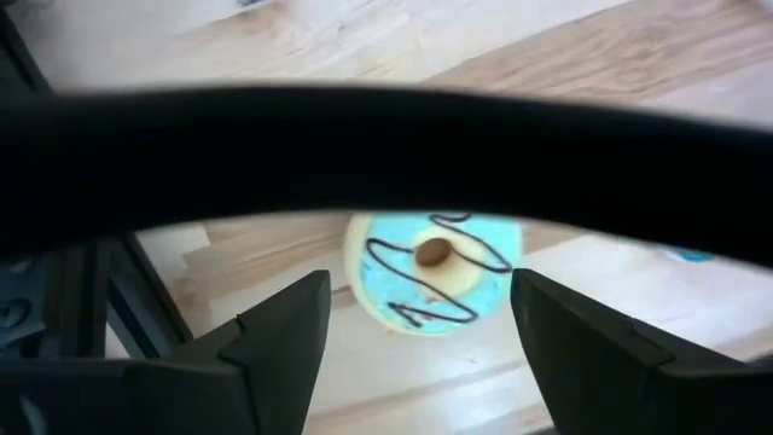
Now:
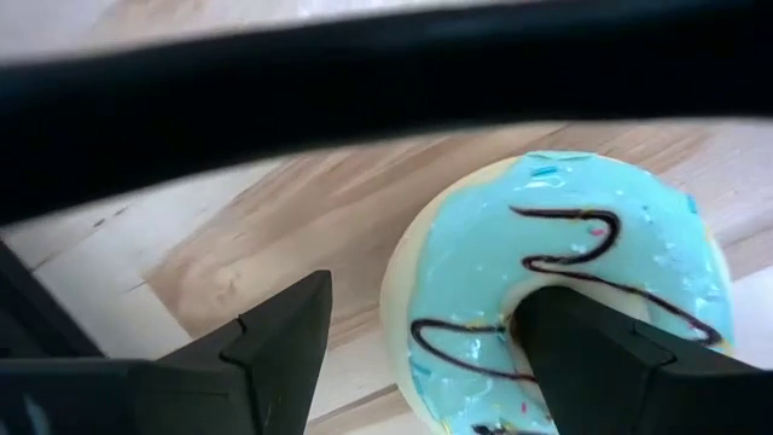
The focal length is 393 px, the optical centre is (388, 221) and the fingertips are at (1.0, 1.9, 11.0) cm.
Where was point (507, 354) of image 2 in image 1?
[412, 266]
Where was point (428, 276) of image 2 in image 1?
[379, 219]
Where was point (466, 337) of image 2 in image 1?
[393, 253]
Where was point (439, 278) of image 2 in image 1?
[385, 220]
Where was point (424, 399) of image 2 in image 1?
[364, 284]
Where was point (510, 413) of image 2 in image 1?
[409, 297]
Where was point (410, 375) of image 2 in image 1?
[359, 269]
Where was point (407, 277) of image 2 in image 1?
[366, 219]
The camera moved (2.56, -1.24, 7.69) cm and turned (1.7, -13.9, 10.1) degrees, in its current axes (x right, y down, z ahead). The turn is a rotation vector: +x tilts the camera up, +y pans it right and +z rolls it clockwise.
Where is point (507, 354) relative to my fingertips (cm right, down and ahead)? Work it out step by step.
Same point in image 1: (412, 266)
Lens distortion: small
Corrected for the turn = (412, 266) rotated by (-1.7, 13.9, -10.1) degrees = (520, 266)
Parallax in y = 266 - 354 = -88 px
Pixels from centre = 266 - 221 = 45 px
Depth = (focal length * move down - pixels from centre * move ahead) / parallax = (393 * (-1.24) - 45 * 7.69) / (-88) = (-487.32 - 346.05) / (-88) = -833.37 / (-88) = 9.5 cm
Right of the camera = (x - centre x) * depth / focal length = (507 - 388) * 9.5 / 393 = 2.9 cm
Down from the camera = (y - centre y) * depth / focal length = (354 - 221) * 9.5 / 393 = 3.2 cm
From the fingertips = (right, down, depth) - fingertips = (2.9, 3.2, 9.5) - (1.0, 1.9, 11.0) = (1.9, 1.3, -1.5) cm
Is that point where the fingertips would close? yes
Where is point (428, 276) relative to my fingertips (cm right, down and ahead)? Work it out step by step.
Same point in image 1: (379, 219)
Lens distortion: small
Corrected for the turn = (379, 219) rotated by (-1.7, 13.9, -10.1) degrees = (476, 224)
Parallax in y = 224 - 276 = -52 px
Pixels from centre = 224 - 221 = 3 px
Depth = (focal length * move down - pixels from centre * move ahead) / parallax = (393 * (-1.24) - 3 * 7.69) / (-52) = (-487.32 - 23.07) / (-52) = -510.39 / (-52) = 9.8 cm
Right of the camera = (x - centre x) * depth / focal length = (428 - 388) * 9.8 / 393 = 1.0 cm
Down from the camera = (y - centre y) * depth / focal length = (276 - 221) * 9.8 / 393 = 1.4 cm
From the fingertips = (right, down, depth) - fingertips = (1.0, 1.4, 9.8) - (1.0, 1.9, 11.0) = (0.0, -0.5, -1.2) cm
Is that point where the fingertips would close? yes
